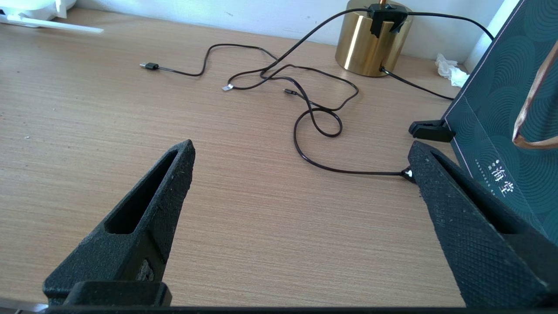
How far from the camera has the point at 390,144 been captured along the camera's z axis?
1.377ft

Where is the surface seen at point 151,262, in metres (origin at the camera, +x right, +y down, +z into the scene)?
(-0.036, 0.029, 0.078)

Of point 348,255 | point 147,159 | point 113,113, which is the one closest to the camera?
point 348,255

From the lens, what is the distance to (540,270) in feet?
0.207

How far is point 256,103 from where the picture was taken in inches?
17.64

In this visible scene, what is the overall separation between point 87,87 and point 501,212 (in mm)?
519

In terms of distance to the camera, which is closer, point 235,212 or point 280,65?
point 235,212

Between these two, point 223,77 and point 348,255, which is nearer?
point 348,255

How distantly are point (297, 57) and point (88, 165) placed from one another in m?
0.410

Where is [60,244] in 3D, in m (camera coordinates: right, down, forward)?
(-0.212, 0.084, 0.267)

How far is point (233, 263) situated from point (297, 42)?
492 millimetres

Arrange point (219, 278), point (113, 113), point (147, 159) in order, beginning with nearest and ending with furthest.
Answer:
1. point (219, 278)
2. point (147, 159)
3. point (113, 113)

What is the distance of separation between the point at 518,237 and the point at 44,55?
25.46 inches

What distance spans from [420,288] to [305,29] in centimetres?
53.0

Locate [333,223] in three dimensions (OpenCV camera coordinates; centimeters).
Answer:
(6.0, 7.4, 31.8)

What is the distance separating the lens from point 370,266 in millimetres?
289

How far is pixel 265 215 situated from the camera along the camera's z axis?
0.315 m

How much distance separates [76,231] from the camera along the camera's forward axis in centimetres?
27.8

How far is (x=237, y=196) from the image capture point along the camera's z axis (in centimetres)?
32.9

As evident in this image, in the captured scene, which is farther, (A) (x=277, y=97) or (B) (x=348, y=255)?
(A) (x=277, y=97)

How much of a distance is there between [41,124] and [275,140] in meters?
0.313

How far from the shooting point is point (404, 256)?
0.301 meters

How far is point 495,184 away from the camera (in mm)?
334
